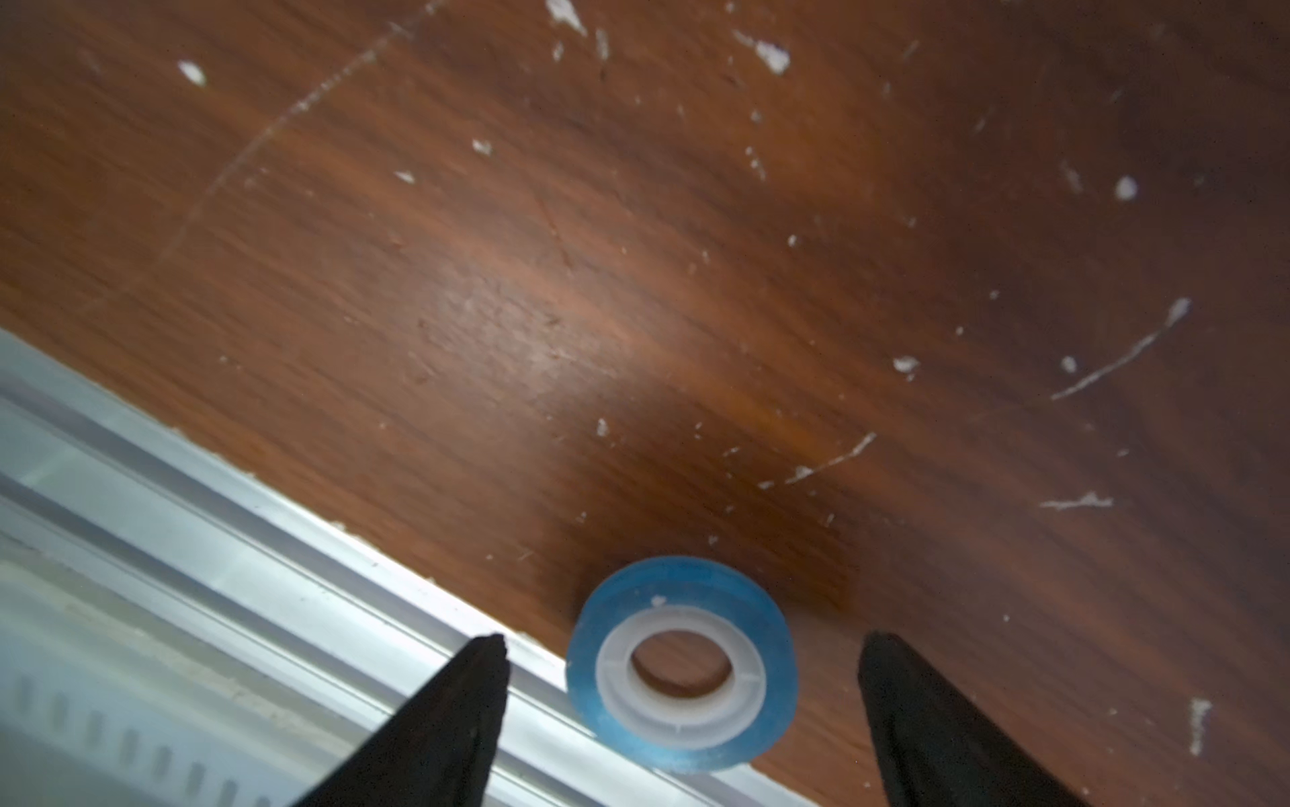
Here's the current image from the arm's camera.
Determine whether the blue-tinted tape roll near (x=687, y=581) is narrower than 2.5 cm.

No

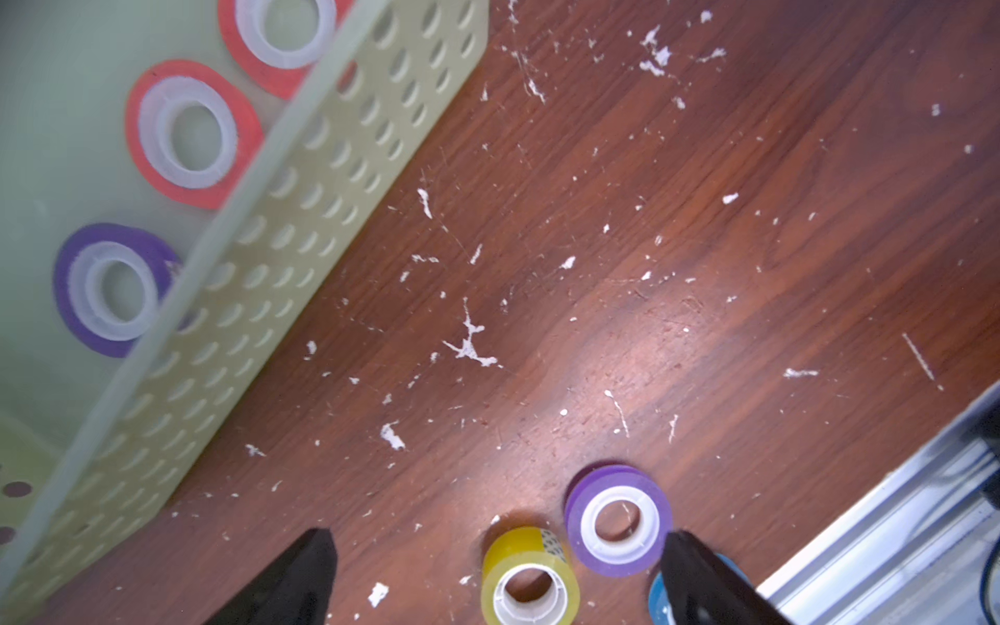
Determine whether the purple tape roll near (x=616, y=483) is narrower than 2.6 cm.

No

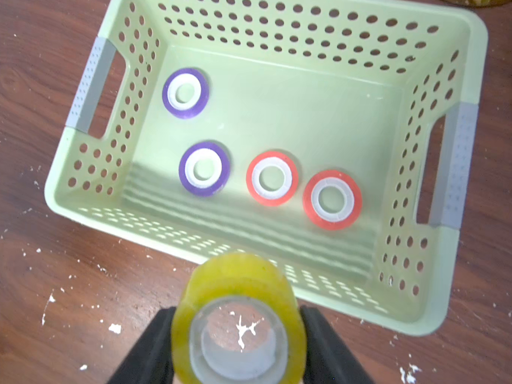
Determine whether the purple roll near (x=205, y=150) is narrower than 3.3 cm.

No

